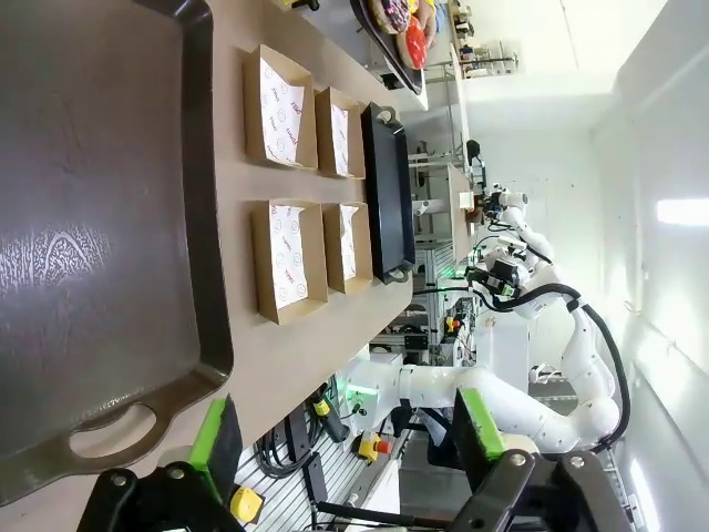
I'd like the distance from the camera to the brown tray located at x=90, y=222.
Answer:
25.2 cm
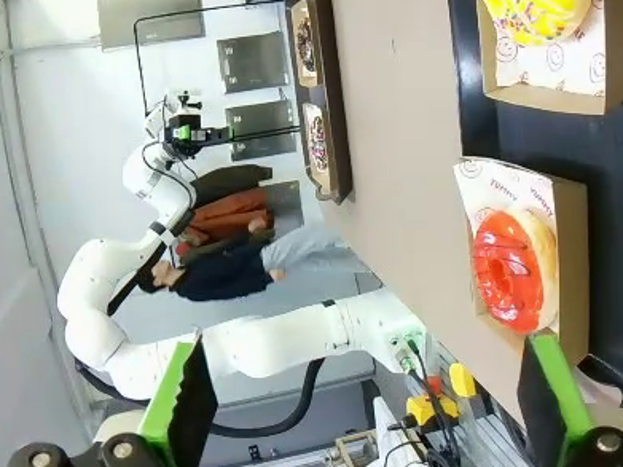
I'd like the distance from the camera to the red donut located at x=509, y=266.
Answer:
39.9 cm
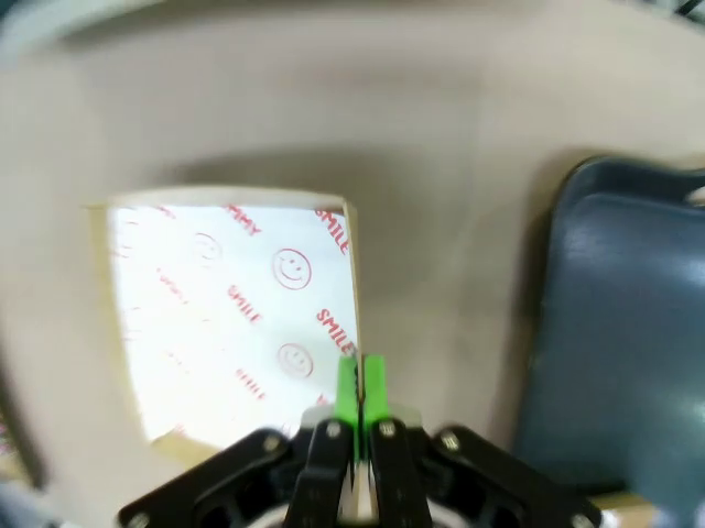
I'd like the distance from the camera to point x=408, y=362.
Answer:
24.1 cm
